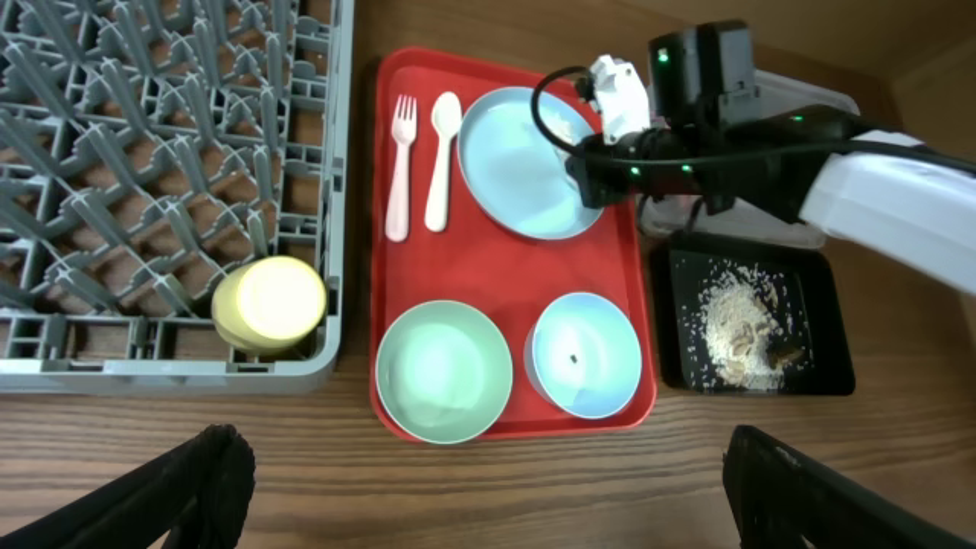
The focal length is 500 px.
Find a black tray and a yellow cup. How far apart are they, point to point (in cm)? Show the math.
Black tray: at (748, 322), depth ≈ 60.7 cm
Yellow cup: at (272, 302), depth ≈ 32.8 cm
Difference across the image ≈ 46.5 cm
Depth difference = 60.7 - 32.8 = 27.9 cm
Total distance = √(difference across the image² + depth difference²) = √(46.5² + 27.9²) = 54.2 cm
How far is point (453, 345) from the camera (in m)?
0.466
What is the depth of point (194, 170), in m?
0.390
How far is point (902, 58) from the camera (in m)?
0.831
